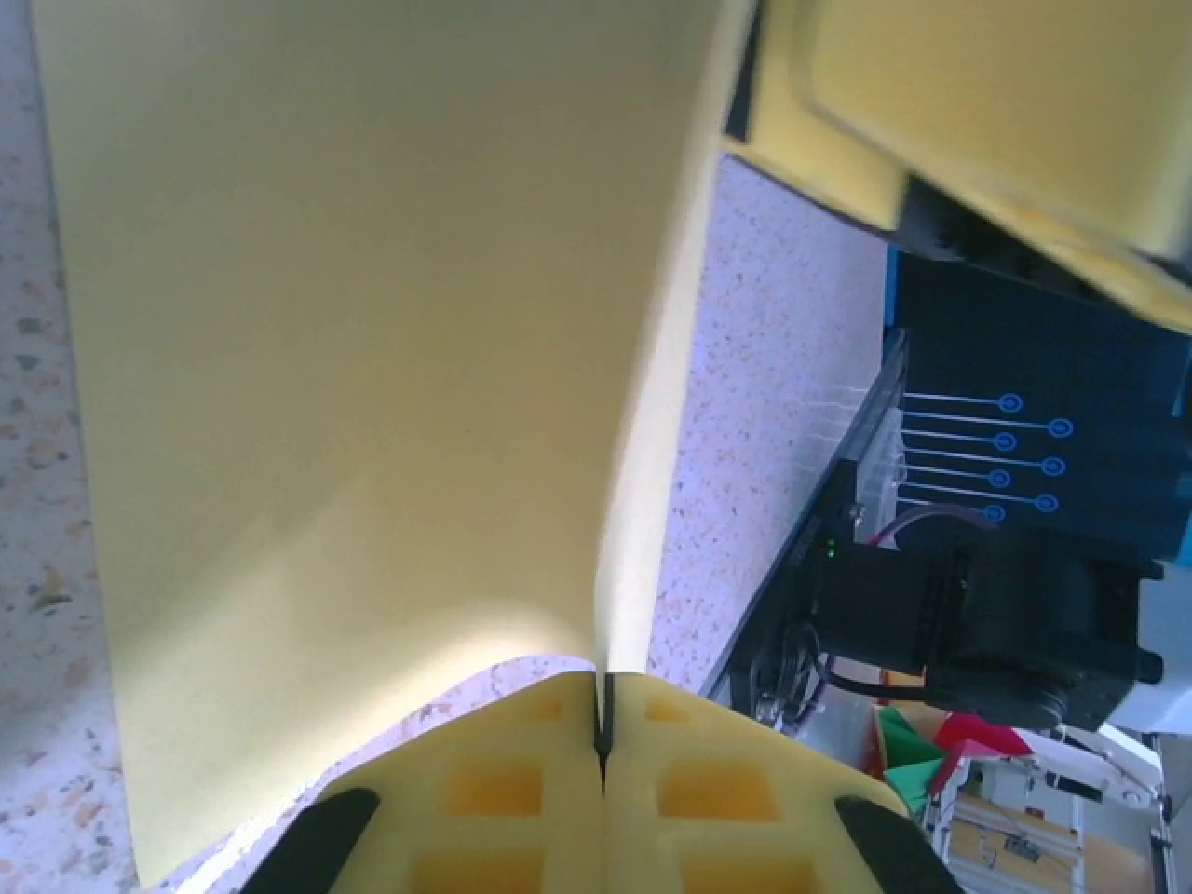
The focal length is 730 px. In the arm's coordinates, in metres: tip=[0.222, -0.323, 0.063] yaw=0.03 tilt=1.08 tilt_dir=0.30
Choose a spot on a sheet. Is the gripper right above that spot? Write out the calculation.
Sheet: at (373, 373)
Spot straight below the gripper: (313, 612)
Offset right in the picture ≈ 0.015 m
Offset up in the picture ≈ 0.039 m
Picture right, in the arm's axes = (cos(yaw), sin(yaw)) = (cos(0.03), sin(0.03)) = (1.000, 0.030)
Picture up, in the arm's axes = (-sin(yaw), cos(yaw)) = (-0.030, 1.000)
Move = offset right · picture right + offset up · picture up = 0.015 · (1.000, 0.030) + 0.039 · (-0.030, 1.000) = (0.014, 0.039) m
Target = tip + move = (0.222, -0.323) + (0.014, 0.039) = (0.236, -0.284) m
Distance to move = √(0.014² + 0.039²) = 0.041 m
Lined up (within 0.02 m)? 0.041 ≥ 0.02, so no
